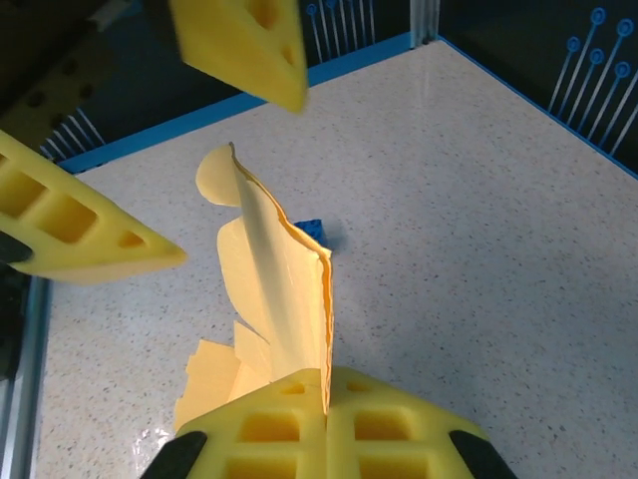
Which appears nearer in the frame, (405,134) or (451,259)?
(451,259)

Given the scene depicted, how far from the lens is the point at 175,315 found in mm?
442

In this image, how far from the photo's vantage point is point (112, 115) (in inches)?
26.54

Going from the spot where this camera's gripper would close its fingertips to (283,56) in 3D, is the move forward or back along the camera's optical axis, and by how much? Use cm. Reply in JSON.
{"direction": "forward", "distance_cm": 3.1}

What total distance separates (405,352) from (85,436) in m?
0.320

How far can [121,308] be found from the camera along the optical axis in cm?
46.1

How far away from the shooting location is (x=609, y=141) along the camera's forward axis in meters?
0.486

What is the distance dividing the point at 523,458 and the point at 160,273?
42.1cm

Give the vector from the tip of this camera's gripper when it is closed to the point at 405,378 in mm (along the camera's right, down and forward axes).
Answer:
(76, 89, 265)

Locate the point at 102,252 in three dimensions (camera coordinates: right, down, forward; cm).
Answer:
(-5.6, 0.2, 10.0)

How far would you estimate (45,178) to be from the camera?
0.093 metres

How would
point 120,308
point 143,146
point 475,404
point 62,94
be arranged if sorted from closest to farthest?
point 62,94 < point 475,404 < point 120,308 < point 143,146

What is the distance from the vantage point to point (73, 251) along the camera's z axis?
0.097 m

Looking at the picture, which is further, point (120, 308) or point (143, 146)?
point (143, 146)

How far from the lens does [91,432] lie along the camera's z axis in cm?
37.5

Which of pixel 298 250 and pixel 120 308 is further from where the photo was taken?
pixel 120 308

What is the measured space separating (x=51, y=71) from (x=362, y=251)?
356mm

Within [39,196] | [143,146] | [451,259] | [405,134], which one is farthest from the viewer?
[143,146]

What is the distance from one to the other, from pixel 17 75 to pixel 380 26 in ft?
2.419

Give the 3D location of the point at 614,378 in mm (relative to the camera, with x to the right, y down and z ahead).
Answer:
(250, 115, 328)

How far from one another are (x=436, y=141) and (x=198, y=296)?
1.234 feet

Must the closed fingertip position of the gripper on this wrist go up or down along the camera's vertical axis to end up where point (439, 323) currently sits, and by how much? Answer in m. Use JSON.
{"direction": "down", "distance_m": 0.044}

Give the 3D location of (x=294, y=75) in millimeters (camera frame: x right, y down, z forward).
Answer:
(-8, -54, 126)

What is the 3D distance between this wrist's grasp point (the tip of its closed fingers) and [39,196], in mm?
86

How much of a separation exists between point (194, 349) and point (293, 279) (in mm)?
336

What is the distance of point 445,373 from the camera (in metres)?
0.354

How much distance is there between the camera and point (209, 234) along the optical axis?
1.676ft
